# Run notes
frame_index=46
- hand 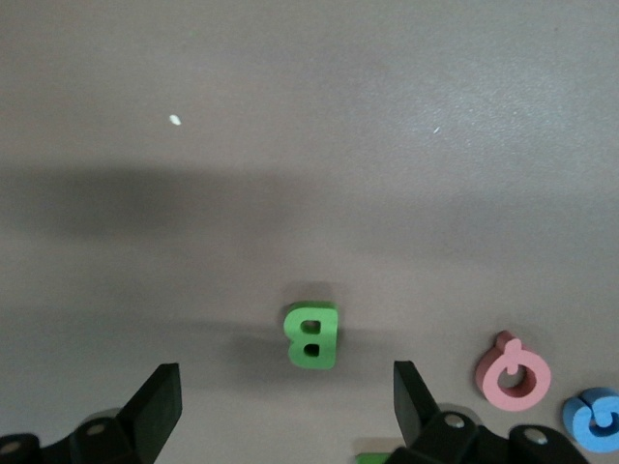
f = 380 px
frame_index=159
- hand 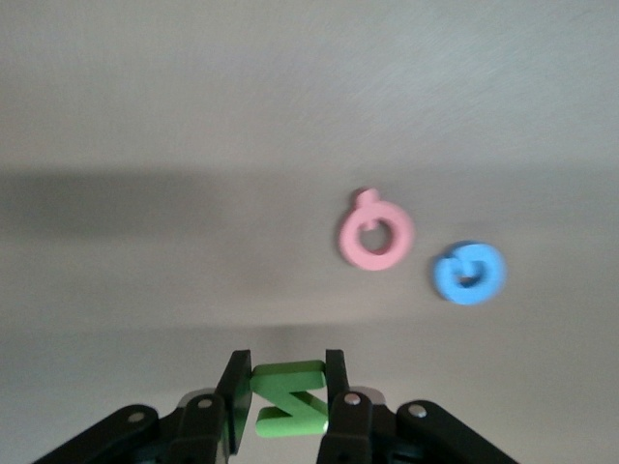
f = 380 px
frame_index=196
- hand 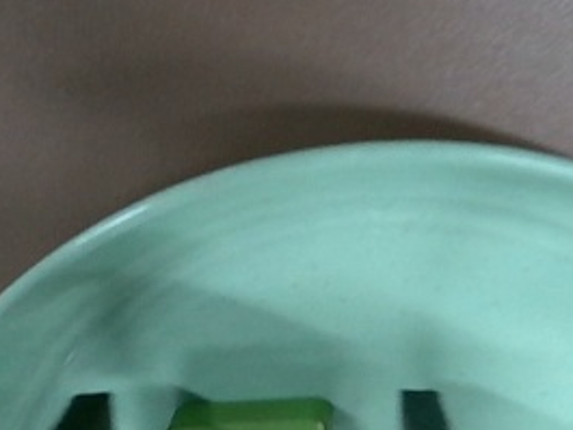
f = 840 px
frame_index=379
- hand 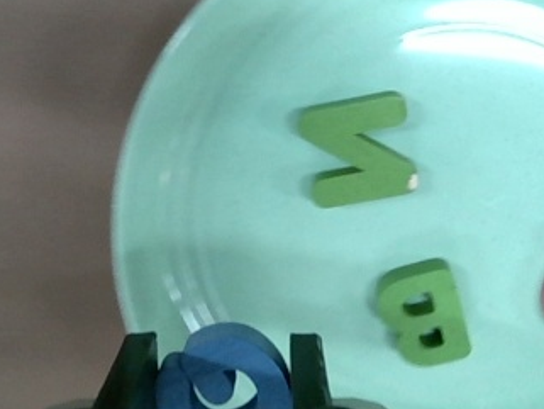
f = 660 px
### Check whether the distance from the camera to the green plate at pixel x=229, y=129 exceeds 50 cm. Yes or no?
no

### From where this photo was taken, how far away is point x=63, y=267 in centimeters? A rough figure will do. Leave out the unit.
21

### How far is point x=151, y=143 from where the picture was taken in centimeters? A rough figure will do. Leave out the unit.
18

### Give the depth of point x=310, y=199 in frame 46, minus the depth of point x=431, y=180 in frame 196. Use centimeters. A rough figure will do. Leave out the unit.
3

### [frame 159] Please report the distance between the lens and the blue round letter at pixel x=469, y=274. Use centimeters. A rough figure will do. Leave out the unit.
18

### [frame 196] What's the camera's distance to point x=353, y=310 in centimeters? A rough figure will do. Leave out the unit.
16

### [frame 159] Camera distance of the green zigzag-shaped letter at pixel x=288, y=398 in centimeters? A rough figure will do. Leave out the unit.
15

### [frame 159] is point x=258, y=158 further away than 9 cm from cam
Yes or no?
yes

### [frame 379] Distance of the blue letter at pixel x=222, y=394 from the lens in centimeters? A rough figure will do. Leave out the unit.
15

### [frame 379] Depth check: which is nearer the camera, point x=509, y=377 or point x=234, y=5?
point x=234, y=5

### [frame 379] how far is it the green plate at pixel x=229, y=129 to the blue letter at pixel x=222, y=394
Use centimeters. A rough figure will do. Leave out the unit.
8

